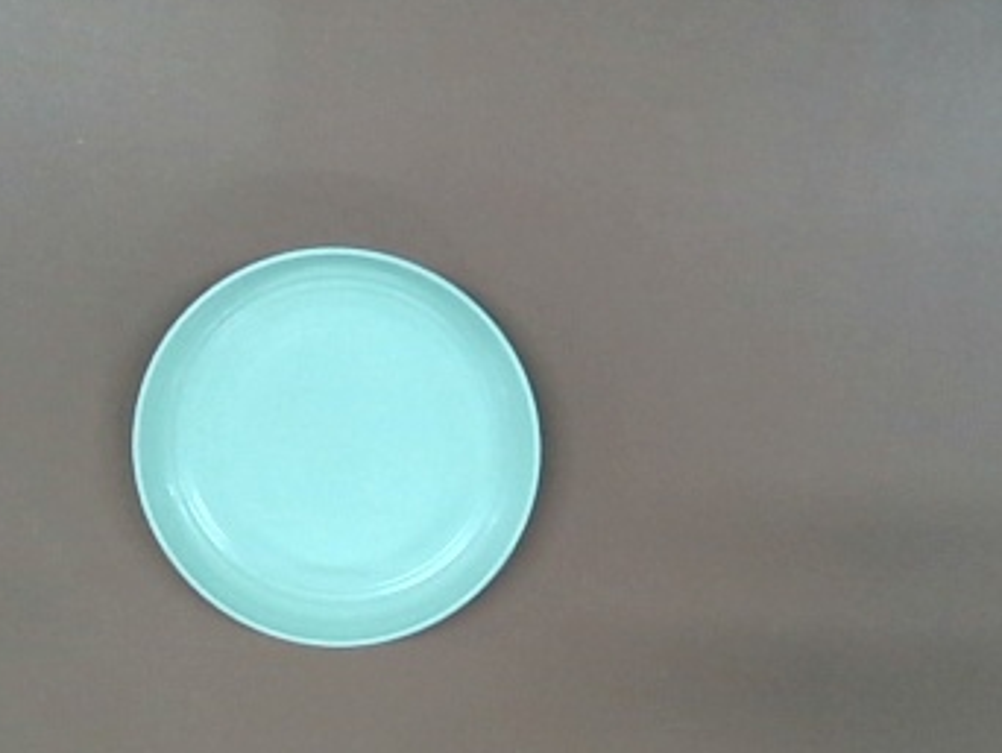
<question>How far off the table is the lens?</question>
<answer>56.8 centimeters.</answer>
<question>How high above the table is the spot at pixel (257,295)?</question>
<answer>1.6 centimeters.</answer>
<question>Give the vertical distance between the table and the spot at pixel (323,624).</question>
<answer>1.6 centimeters.</answer>
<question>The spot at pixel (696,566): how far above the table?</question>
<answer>0.0 centimeters.</answer>
